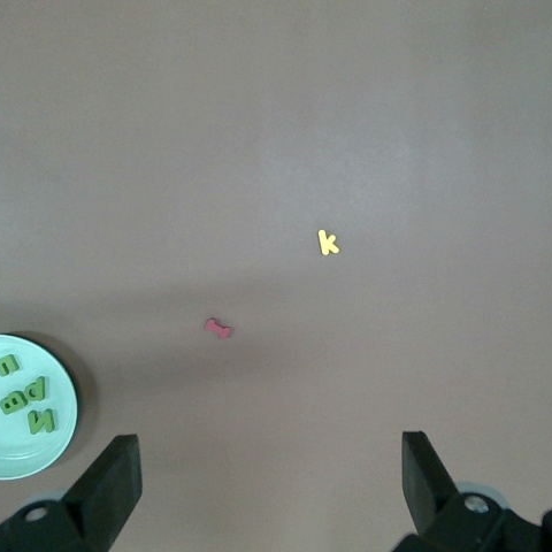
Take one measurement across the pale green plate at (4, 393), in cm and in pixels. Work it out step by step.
Real size ≈ 19.7 cm
Endpoints: (4, 335), (4, 478)
Size in pixels = 478 − 335 = 143 px
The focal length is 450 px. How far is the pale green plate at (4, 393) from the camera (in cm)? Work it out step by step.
Distance = focal length × real size ÷ size in pixels = 450 × 19.7 ÷ 143 = 62.0 cm
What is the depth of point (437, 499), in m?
0.11
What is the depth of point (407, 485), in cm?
13.7
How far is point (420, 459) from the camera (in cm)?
12.7
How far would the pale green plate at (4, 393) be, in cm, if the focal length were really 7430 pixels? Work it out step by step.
Distance = focal length × real size ÷ size in pixels = 7430 × 19.7 ÷ 143 = 1023.6 cm
